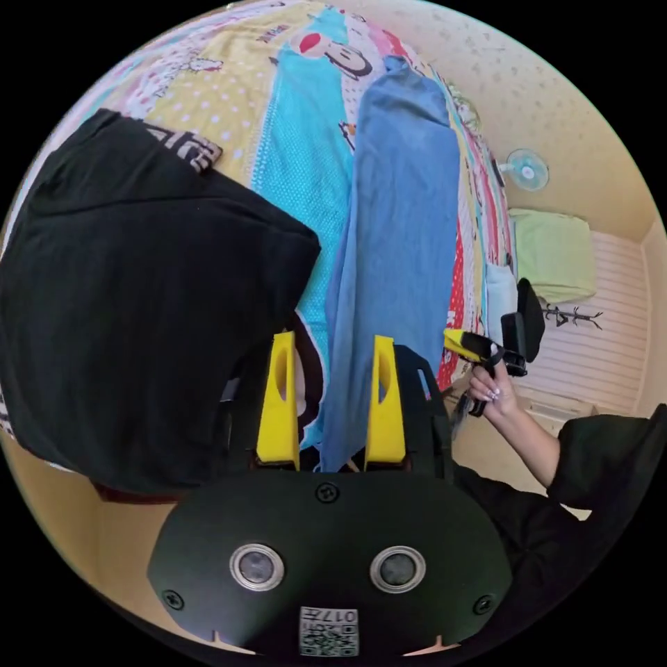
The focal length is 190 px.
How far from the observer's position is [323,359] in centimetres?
18.7

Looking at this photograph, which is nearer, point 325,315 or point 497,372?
point 325,315

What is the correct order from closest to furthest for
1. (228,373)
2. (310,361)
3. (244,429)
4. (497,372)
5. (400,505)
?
(400,505)
(244,429)
(228,373)
(310,361)
(497,372)

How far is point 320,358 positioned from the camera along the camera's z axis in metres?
0.185

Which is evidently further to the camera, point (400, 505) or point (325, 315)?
point (325, 315)

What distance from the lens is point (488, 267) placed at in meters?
0.572

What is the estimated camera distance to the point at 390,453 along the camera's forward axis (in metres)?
0.062

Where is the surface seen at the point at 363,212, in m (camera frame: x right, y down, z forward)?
(0.027, -0.138, 0.185)

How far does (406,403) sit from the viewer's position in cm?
8.0

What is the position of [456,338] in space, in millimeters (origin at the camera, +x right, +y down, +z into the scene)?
(196, -3, 290)

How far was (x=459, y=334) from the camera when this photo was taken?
289 mm

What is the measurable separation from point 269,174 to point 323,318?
0.142 m

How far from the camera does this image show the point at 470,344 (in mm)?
275

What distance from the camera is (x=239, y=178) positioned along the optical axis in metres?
0.114

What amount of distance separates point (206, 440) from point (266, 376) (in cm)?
8.6

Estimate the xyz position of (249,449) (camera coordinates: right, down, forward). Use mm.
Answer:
(-33, 40, 62)

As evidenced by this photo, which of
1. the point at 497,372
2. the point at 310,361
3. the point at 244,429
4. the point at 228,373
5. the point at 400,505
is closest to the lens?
the point at 400,505

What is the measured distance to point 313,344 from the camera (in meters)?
0.178

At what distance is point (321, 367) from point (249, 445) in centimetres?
12.6

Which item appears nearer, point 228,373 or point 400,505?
point 400,505

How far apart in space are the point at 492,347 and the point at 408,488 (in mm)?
311

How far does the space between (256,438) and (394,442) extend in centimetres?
5.2
